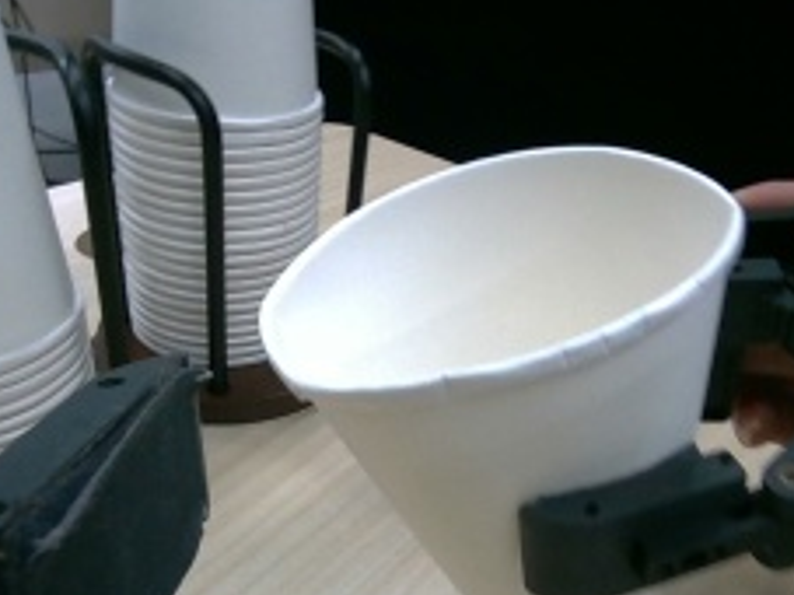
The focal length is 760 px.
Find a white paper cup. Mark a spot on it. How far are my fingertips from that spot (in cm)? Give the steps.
Where the fingertips would meet: pixel (530, 383), depth ≈ 11.4 cm
White paper cup: pixel (487, 323), depth ≈ 18.1 cm
Forward = object depth - fingertip depth = 18.1 - 11.4 = 6.7 cm
Right of the fingertips ≈ -0.4 cm
Down from the fingertips ≈ -1.0 cm
Straight-line distance = sqrt(forward^2 + right^2 + down^2) = sqrt(6.7^2 + (-0.4)^2 + (-1.0)^2) = 6.8 cm
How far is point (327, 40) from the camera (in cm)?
28.5
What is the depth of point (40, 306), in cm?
22.0
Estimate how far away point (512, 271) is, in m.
0.18
